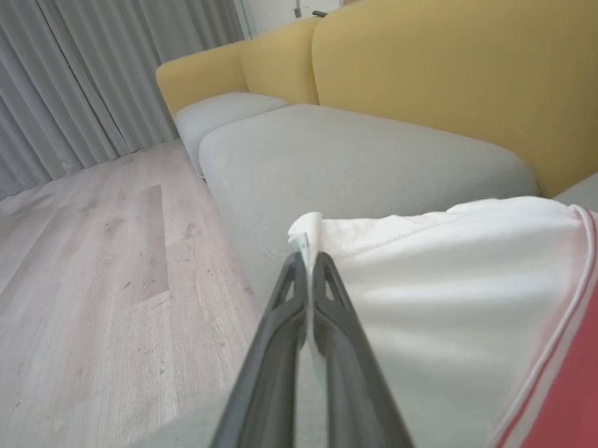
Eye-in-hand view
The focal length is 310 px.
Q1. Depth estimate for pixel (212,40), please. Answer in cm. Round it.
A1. About 299 centimeters.

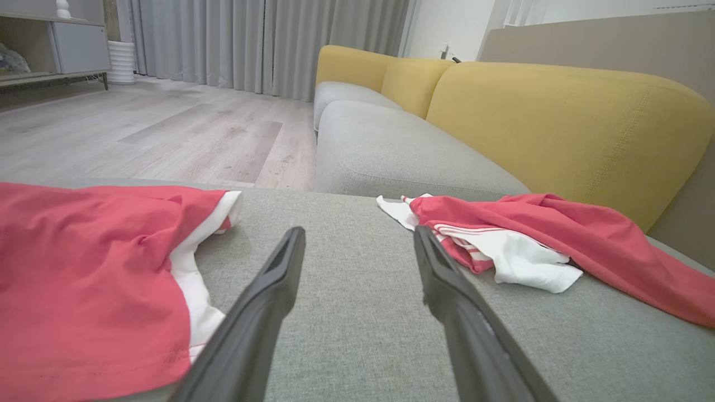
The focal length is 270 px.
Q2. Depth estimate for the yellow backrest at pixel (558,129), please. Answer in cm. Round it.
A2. About 73 centimeters.

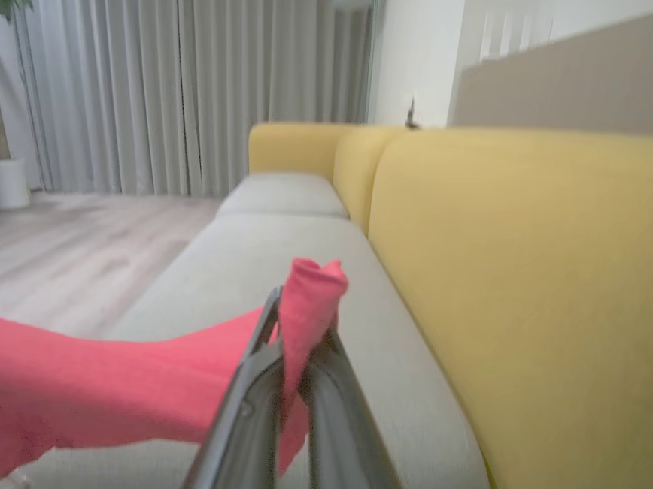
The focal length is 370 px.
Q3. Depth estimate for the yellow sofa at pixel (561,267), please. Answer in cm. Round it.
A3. About 40 centimeters.

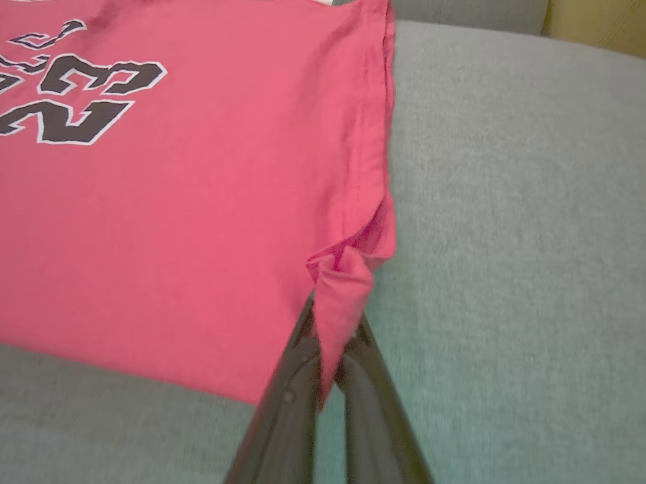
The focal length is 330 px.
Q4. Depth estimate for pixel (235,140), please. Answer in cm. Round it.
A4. About 20 centimeters.

